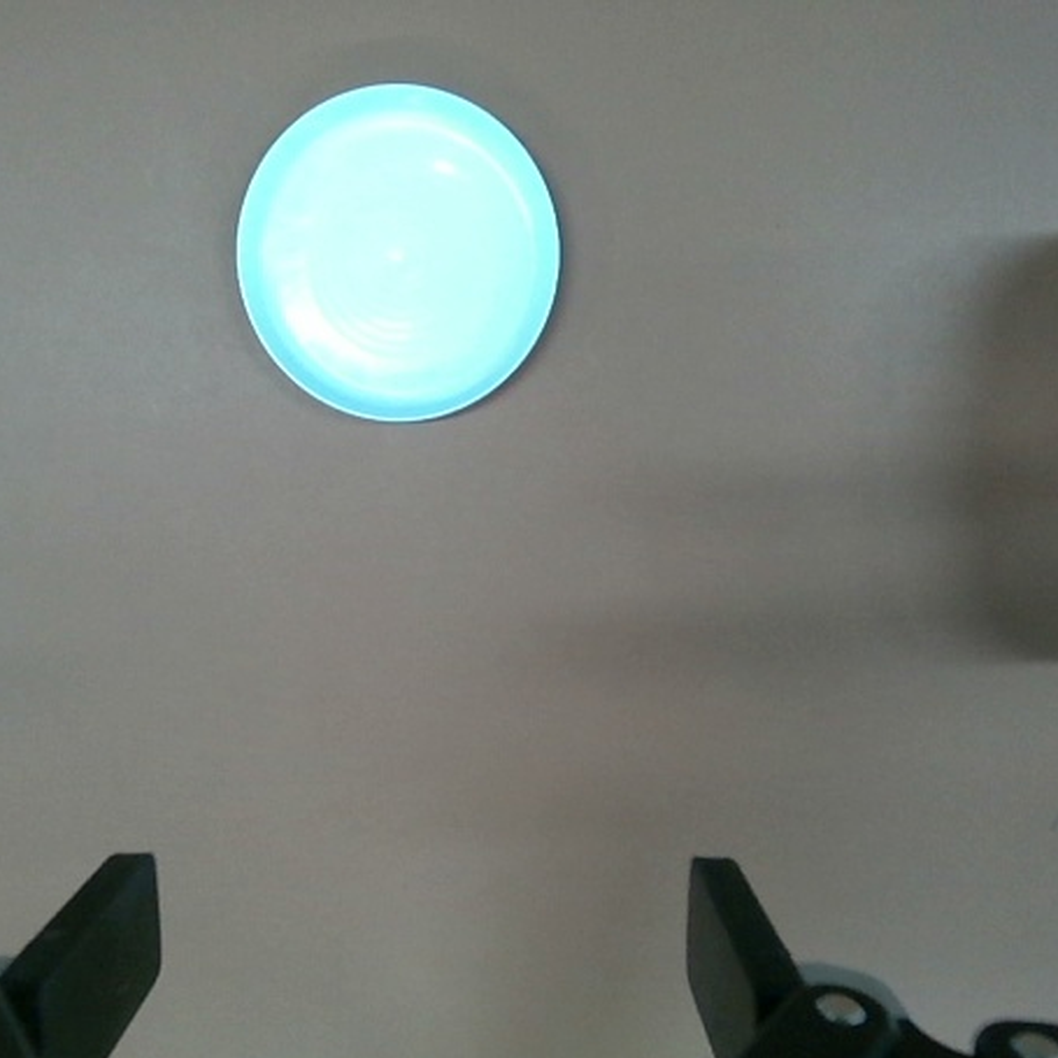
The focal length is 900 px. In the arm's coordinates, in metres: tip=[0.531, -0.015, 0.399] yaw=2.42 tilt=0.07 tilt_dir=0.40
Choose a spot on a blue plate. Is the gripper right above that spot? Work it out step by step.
Blue plate: pixel (396, 245)
Going straight down, the gripper lands at: (483, 568)
Offset right in the picture ≈ -0.049 m
Offset up in the picture ≈ 0.194 m
Picture right, in the arm's axes = (cos(yaw), sin(yaw)) = (cos(2.42), sin(2.42)) = (-0.751, 0.661)
Picture up, in the arm's axes = (-sin(yaw), cos(yaw)) = (-0.661, -0.751)
Move = offset right × picture right + offset up × picture up = -0.049 × (-0.751, 0.661) + 0.194 × (-0.661, -0.751) = (-0.091, -0.178) m
Goal = tip + move = (0.531, -0.015) + (-0.091, -0.178) = (0.440, -0.193) m
Distance to move = √((-0.091)² + (-0.178)²) = 0.200 m
Lined up (within 0.02 m)? 0.200 ≥ 0.02, so no
